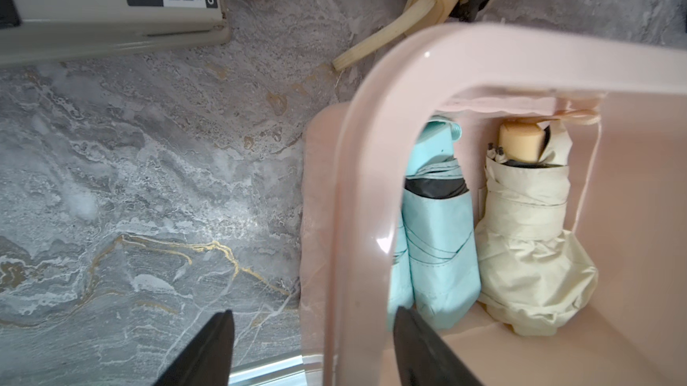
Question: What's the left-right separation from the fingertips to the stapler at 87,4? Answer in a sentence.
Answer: To be in line with the stapler at 87,4, the fingertips should slide 9.7 centimeters to the left.

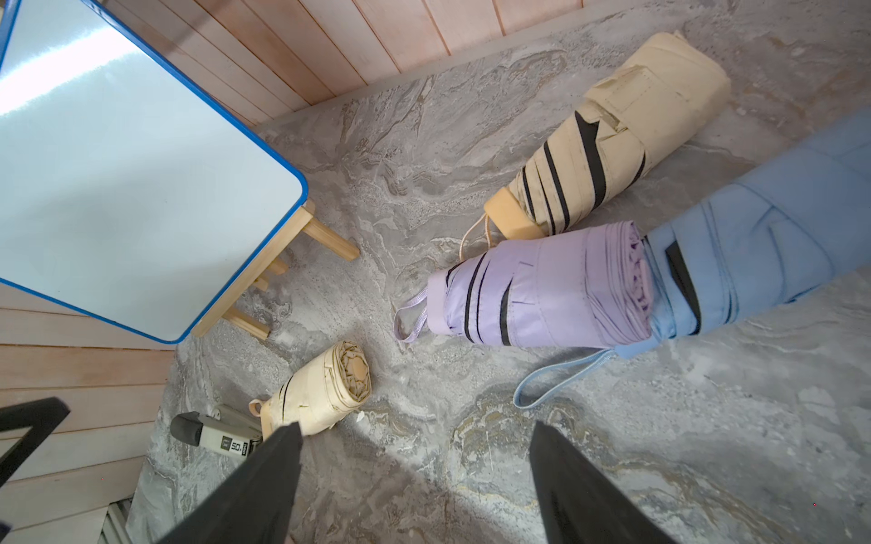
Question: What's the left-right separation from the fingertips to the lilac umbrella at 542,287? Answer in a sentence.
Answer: To be in line with the lilac umbrella at 542,287, the fingertips should slide 7.3 centimeters to the right.

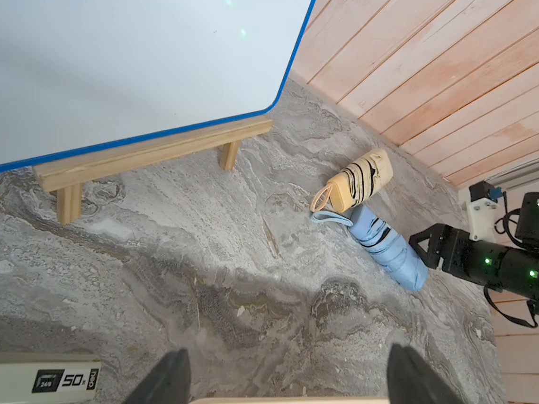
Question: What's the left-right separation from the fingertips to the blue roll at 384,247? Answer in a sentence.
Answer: To be in line with the blue roll at 384,247, the fingertips should slide 14.6 centimeters to the right.

